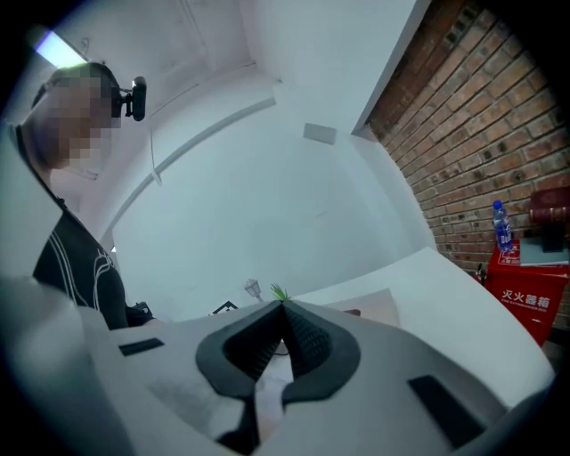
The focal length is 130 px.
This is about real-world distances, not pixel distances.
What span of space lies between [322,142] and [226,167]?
0.70 meters

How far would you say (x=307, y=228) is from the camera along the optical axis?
31.34 inches

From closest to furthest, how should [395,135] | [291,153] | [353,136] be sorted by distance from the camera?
[395,135], [353,136], [291,153]

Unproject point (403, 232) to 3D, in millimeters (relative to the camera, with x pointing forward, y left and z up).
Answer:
(634, -677, -17)

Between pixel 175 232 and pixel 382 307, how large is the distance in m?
1.18

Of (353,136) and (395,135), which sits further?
(353,136)

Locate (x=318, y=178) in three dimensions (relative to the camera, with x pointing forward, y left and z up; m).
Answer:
(0.821, -0.208, 0.324)

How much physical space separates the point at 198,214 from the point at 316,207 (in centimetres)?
79.4

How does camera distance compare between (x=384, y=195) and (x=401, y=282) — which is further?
(x=384, y=195)

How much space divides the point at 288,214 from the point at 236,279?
51.6 centimetres

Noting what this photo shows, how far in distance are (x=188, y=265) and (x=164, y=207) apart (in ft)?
1.69

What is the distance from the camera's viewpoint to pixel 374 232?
77.6 cm

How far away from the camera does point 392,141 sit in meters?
0.57

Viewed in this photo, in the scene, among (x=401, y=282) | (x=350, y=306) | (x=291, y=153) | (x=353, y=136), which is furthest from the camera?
(x=291, y=153)

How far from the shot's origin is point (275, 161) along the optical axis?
0.84 m

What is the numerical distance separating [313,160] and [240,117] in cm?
72.2

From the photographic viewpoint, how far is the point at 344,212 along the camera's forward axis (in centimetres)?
79.6

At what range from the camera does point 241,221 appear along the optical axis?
0.81 meters

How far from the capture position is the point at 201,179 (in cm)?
85.3

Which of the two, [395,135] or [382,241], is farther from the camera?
[382,241]

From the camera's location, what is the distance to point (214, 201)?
833 mm

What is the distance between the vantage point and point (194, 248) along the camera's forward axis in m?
0.81

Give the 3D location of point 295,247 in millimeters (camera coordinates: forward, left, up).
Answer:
(789, -55, -108)
